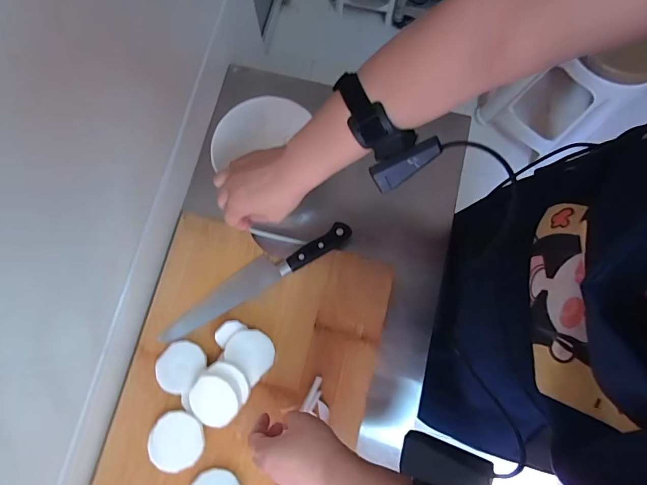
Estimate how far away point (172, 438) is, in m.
0.507
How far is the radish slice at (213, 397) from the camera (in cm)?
50.7
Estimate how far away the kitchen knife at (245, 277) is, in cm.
55.5
